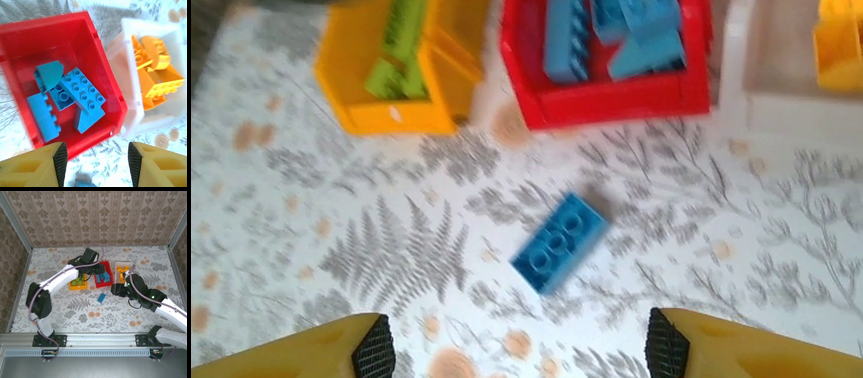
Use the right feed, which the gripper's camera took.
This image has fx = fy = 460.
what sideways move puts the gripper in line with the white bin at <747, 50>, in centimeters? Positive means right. +11.7
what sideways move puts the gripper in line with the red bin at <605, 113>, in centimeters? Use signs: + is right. +5.9
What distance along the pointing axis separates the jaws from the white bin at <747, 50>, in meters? 0.162
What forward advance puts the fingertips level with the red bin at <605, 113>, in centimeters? 20.8
